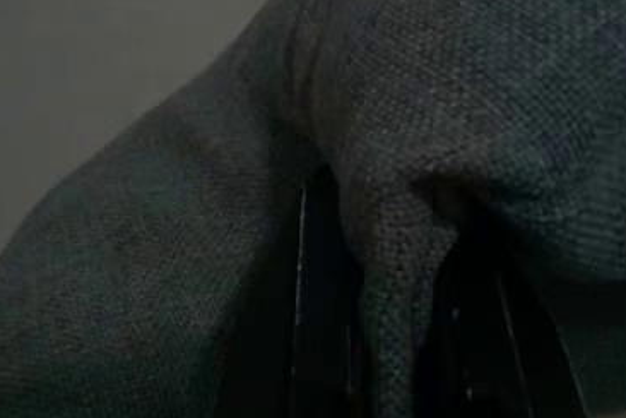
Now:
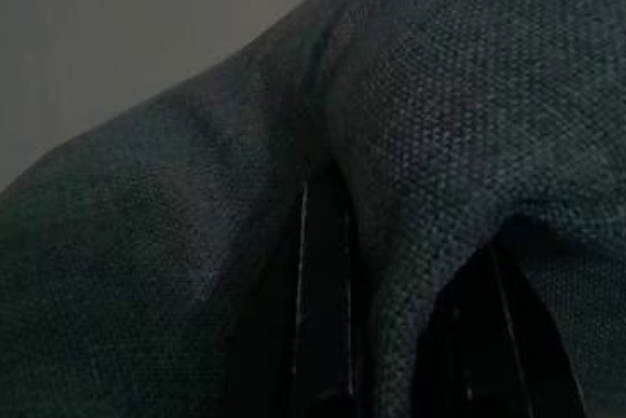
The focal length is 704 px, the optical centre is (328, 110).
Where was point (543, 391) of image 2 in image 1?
on the gripper
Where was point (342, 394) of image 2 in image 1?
on the gripper
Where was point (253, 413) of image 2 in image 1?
on the gripper
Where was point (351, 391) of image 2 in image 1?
on the gripper
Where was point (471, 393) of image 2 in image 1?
on the gripper
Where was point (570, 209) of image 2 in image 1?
on the gripper
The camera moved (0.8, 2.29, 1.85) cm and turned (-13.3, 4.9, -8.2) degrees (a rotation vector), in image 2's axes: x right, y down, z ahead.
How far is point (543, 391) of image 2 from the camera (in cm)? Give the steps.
Match in image 1: it moves with the camera, so can't triangulate
Depth ≈ 6.6 cm
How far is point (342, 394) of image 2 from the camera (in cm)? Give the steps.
Match in image 1: it moves with the camera, so can't triangulate
Depth ≈ 6.5 cm
